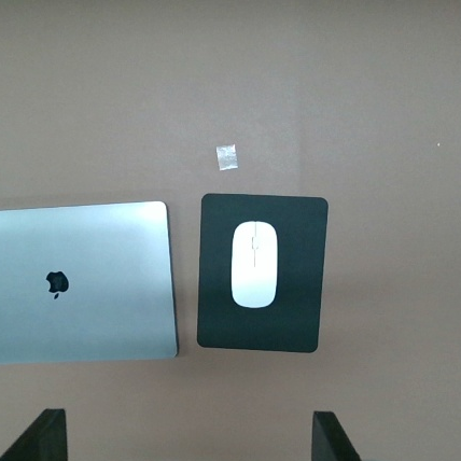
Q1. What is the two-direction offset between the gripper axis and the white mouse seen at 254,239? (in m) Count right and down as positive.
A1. +0.059, -0.059

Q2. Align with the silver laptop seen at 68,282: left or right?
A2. left

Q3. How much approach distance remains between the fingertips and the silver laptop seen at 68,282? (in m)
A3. 0.398

